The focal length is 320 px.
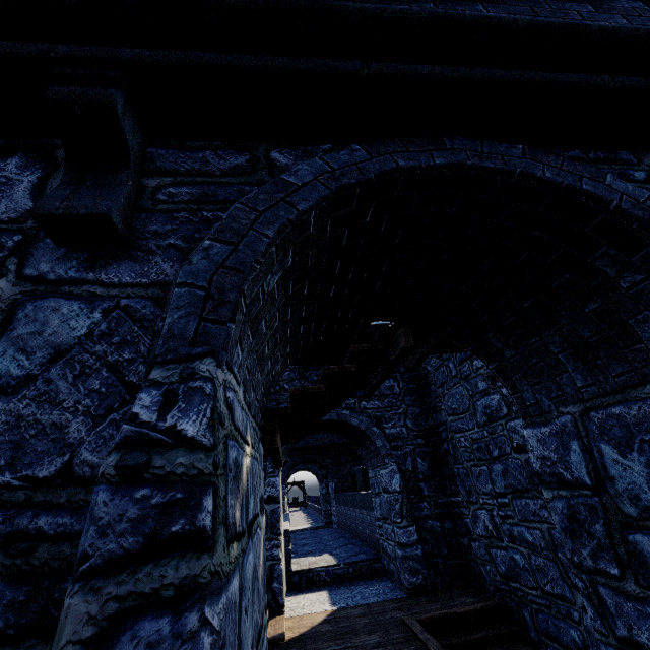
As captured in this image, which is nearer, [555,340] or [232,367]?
[232,367]

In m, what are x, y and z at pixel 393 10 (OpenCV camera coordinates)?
(0.41, -1.86, 1.92)

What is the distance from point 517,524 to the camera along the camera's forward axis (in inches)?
238

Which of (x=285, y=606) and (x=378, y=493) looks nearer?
(x=285, y=606)

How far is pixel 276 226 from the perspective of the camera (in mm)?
1666

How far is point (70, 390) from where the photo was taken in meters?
1.29

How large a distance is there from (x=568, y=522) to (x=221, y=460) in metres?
3.49

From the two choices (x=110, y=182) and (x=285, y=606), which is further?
(x=285, y=606)

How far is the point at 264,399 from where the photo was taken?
298 cm

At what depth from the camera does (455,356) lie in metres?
7.89

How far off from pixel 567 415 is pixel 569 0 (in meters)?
3.34

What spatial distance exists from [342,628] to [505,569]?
339 cm

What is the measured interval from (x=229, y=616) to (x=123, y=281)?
4.66 feet

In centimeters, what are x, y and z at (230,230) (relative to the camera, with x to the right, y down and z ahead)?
(-48, -48, 163)

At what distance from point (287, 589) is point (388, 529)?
329 centimetres

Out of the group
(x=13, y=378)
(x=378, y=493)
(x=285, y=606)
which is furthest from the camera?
(x=378, y=493)

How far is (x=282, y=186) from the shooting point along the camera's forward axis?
1.81 metres

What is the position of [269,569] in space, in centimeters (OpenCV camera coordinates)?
(-124, 549, 730)

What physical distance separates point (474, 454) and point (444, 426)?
1.37 meters

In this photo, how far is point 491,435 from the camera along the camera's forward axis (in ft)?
22.0

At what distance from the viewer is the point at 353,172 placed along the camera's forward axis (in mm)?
1920

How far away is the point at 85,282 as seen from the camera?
151 cm

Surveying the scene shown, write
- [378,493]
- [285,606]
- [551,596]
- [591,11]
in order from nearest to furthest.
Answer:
[591,11]
[551,596]
[285,606]
[378,493]
